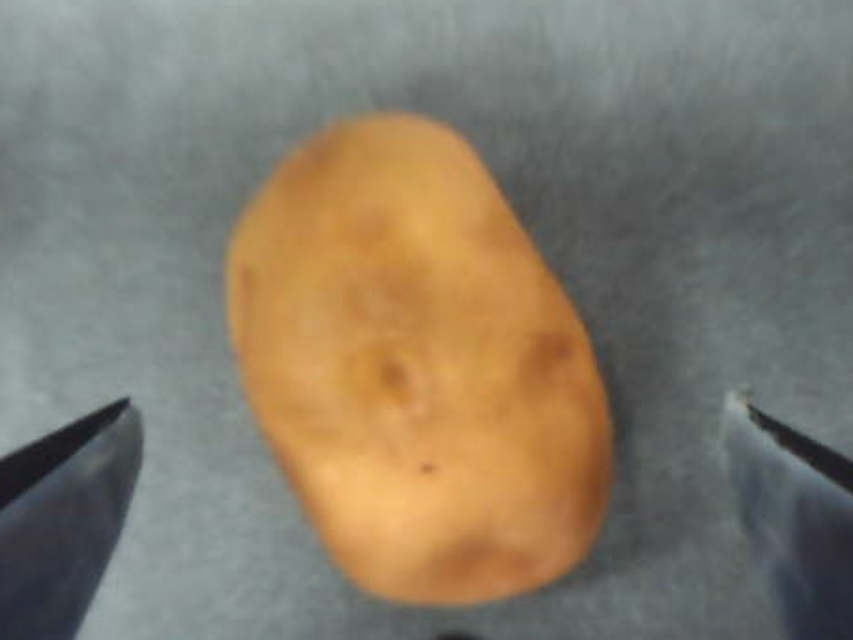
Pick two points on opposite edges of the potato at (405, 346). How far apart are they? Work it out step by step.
Physical size ≈ 9.0 cm
Endpoints: (299, 149), (537, 588)
Apparent size = √((537 - 299)² + (588 - 149)²) = 499 px
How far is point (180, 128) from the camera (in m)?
0.21
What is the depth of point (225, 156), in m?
0.20
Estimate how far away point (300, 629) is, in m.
0.17
